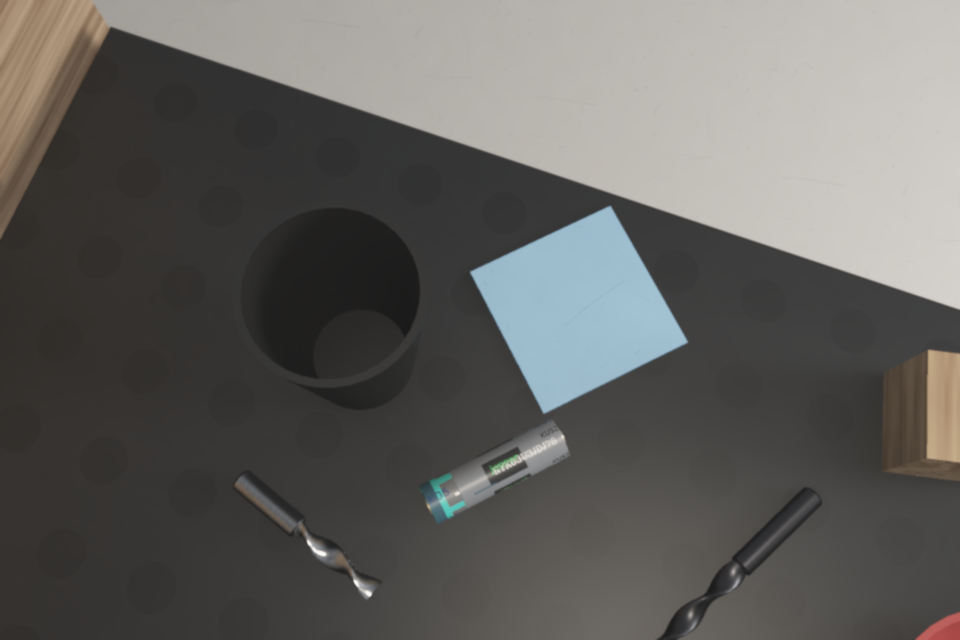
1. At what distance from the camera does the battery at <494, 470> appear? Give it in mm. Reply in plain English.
Approximately 421 mm.
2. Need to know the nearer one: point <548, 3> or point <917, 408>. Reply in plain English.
Pretty sure it's point <917, 408>.
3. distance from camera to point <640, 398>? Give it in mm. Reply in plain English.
Approximately 449 mm.
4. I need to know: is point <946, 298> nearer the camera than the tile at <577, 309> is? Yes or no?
No.
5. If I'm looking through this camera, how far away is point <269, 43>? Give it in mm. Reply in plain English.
The camera is 1468 mm from point <269, 43>.
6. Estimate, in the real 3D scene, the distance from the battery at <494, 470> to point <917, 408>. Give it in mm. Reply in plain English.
About 179 mm apart.
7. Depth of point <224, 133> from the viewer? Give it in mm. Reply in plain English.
It's 482 mm away.
